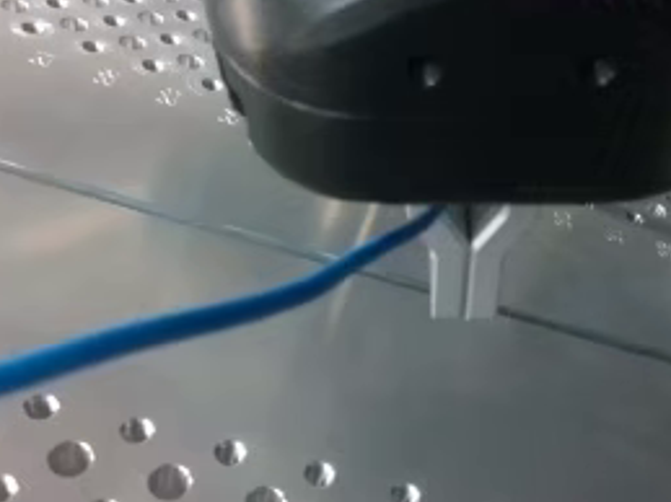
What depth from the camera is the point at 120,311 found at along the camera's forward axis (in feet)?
0.634

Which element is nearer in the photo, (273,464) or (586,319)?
(273,464)

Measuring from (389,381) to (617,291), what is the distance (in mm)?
95

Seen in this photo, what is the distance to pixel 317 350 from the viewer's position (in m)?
0.199

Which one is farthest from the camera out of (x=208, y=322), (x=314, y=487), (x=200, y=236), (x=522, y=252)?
(x=522, y=252)

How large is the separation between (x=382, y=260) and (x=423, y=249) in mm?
16

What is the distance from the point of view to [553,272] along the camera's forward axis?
24.8 cm

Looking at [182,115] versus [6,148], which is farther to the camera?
[182,115]

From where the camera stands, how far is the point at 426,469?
181 mm

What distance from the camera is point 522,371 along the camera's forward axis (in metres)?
0.212

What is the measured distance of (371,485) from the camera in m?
0.175

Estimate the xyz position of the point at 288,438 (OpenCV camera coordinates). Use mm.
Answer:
(-10, 42, 178)

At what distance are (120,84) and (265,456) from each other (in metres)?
0.143

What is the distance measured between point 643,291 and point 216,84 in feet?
0.528

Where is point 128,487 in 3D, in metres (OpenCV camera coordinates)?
(-0.041, 0.047, 0.161)

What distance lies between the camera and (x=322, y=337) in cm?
20.3

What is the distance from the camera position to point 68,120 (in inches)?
9.51

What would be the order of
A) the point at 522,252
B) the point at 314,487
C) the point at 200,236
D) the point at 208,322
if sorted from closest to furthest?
1. the point at 314,487
2. the point at 208,322
3. the point at 200,236
4. the point at 522,252

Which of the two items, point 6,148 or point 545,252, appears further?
point 545,252

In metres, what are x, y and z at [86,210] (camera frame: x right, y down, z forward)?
(-0.065, -0.011, 0.216)

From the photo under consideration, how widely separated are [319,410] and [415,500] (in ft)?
0.100

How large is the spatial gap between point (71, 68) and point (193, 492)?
0.155 metres

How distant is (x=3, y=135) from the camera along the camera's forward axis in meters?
0.229
